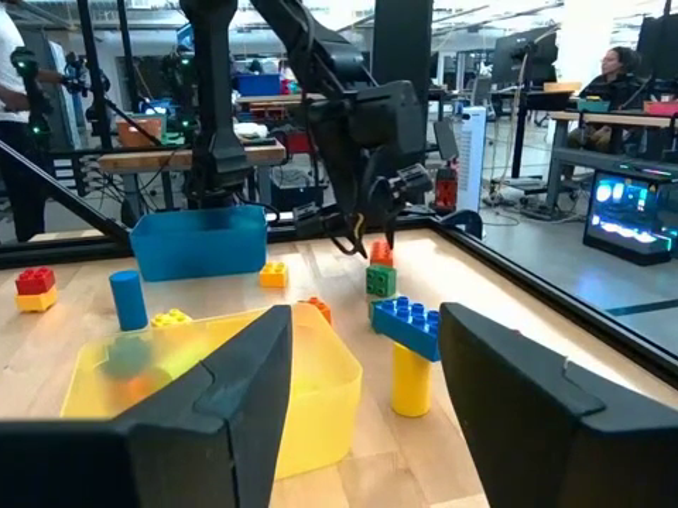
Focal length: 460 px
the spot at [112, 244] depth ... 762 millimetres
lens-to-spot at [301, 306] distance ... 398 millimetres
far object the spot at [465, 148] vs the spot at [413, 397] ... The spot at [465, 148]
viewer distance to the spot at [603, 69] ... 3220 millimetres
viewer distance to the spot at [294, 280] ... 584 millimetres
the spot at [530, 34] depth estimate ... 3429 millimetres
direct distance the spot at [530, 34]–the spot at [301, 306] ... 3748 millimetres
